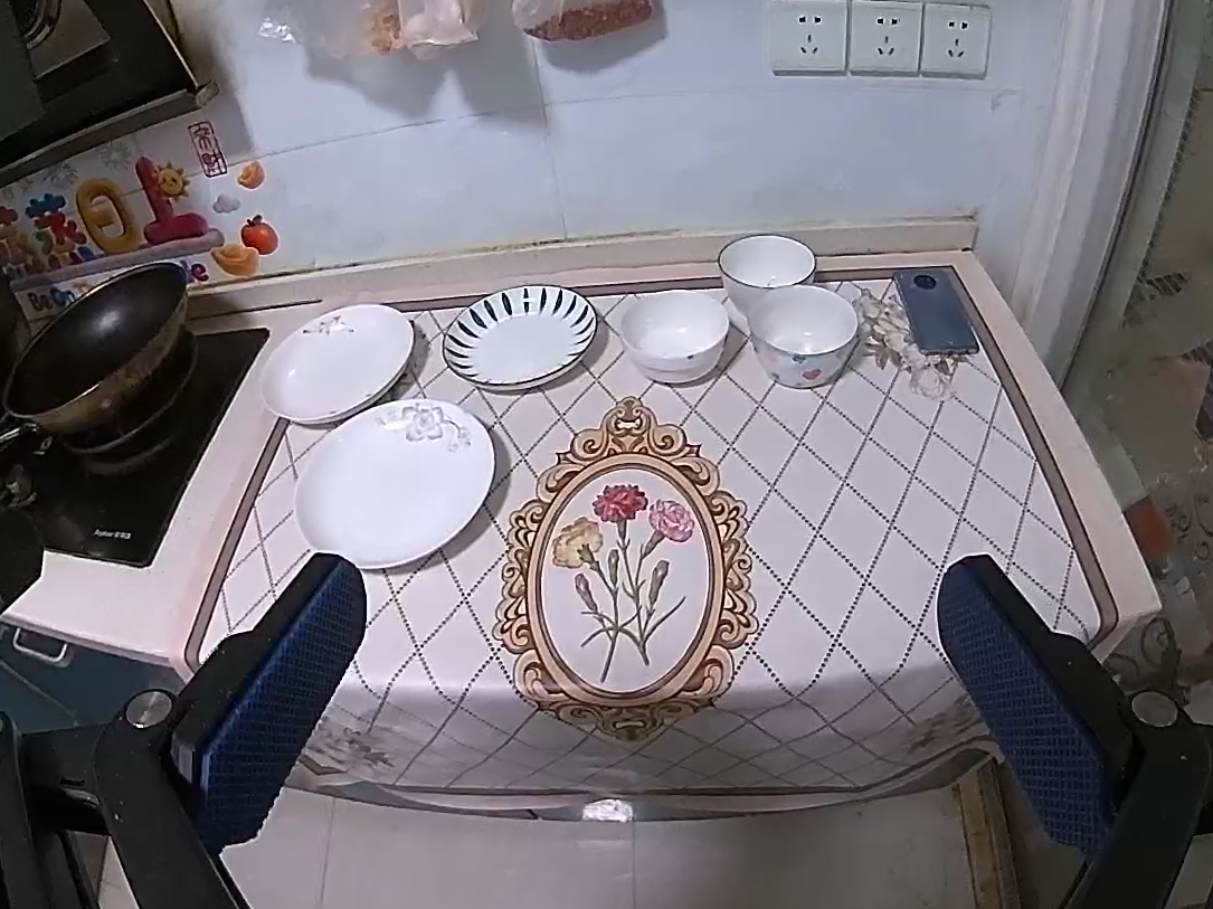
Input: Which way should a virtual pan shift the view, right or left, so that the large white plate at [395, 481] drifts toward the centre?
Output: Left.
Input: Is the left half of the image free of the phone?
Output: Yes.
